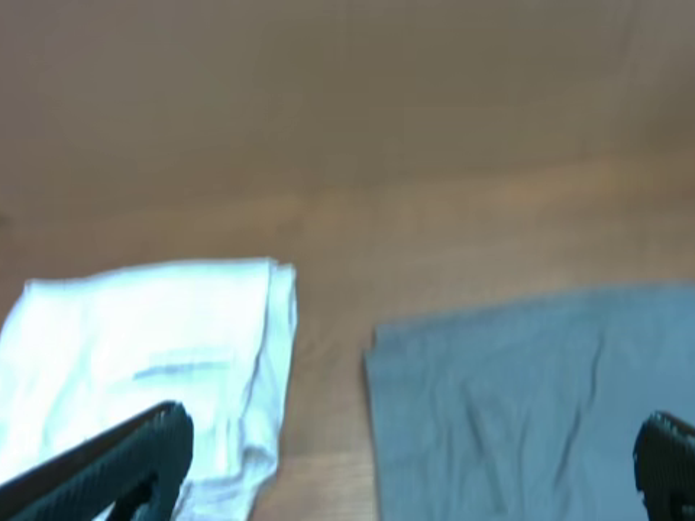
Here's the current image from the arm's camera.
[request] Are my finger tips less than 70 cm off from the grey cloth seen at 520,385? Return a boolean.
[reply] True
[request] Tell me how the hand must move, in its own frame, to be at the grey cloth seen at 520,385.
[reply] Right by 10.7 cm; down by 26.0 cm; forward by 31.4 cm
